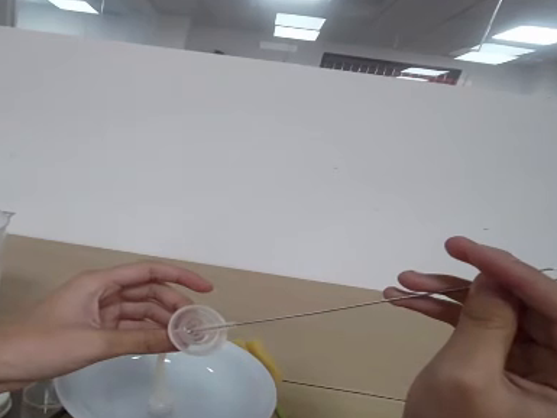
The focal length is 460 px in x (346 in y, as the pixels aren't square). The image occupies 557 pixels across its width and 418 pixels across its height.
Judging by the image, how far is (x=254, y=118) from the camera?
3.192ft

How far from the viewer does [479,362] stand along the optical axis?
170 millimetres

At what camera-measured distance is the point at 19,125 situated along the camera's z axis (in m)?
0.84

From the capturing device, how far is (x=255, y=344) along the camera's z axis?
51.8cm

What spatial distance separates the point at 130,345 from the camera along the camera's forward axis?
228 mm

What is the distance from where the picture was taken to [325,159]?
3.245 ft
